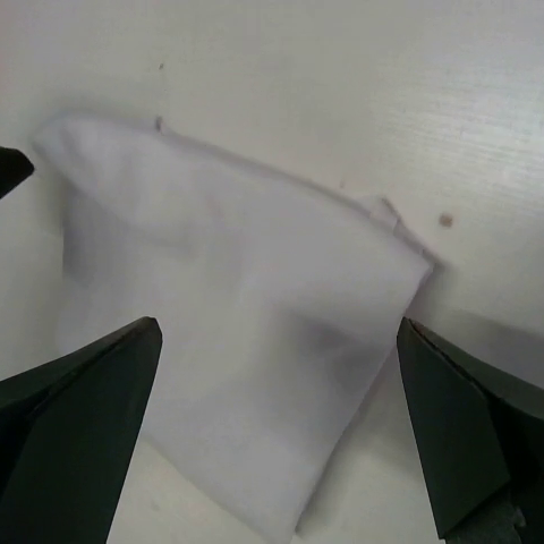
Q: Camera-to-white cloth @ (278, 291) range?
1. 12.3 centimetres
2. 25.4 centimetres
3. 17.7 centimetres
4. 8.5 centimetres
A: 2.
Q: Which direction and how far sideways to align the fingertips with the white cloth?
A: 0.5 centimetres to the left
